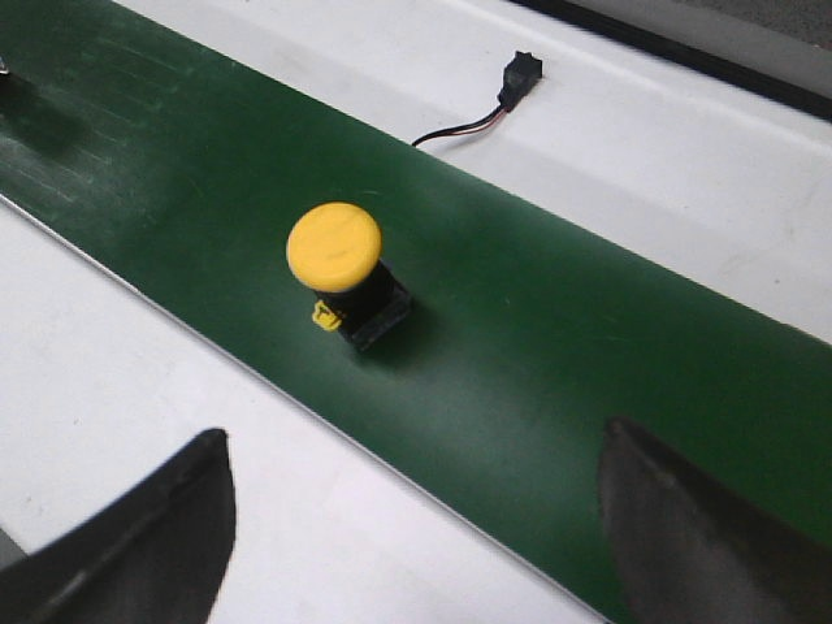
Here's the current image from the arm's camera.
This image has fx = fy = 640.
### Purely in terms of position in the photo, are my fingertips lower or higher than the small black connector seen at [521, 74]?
Lower.

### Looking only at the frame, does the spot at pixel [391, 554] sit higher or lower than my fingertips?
Lower.

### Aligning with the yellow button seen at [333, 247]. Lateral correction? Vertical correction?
Left by 3.5 centimetres / up by 0.1 centimetres.

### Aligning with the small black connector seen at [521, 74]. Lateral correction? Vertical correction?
Right by 6.8 centimetres / up by 5.9 centimetres.

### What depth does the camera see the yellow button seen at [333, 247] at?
Approximately 25.2 centimetres.

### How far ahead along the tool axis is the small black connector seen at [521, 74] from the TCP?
Approximately 35.9 centimetres.

